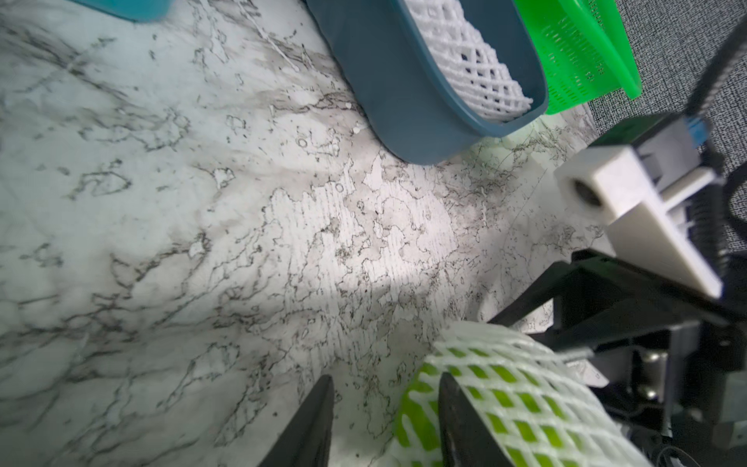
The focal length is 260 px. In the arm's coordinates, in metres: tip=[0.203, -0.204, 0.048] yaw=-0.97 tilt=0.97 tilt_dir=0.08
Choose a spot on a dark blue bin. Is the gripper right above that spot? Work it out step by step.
Dark blue bin: at (426, 125)
Where the gripper would land: (334, 373)
Gap right in the picture: about 0.028 m
Gap up in the picture: about 0.118 m
Picture right, in the arm's axes = (cos(yaw), sin(yaw)) = (cos(-0.97), sin(-0.97)) = (0.565, -0.825)
Picture up, in the arm's axes = (-sin(yaw), cos(yaw)) = (0.825, 0.565)
Move = gap right * picture right + gap up * picture up = 0.028 * (0.565, -0.825) + 0.118 * (0.825, 0.565) = (0.113, 0.044) m
New position = tip + move = (0.203, -0.204) + (0.113, 0.044) = (0.316, -0.160) m
Length of the move = sqrt(0.113^2 + 0.044^2) = 0.121 m
Lined up (within 0.02 m)? 0.121 >= 0.02, so no
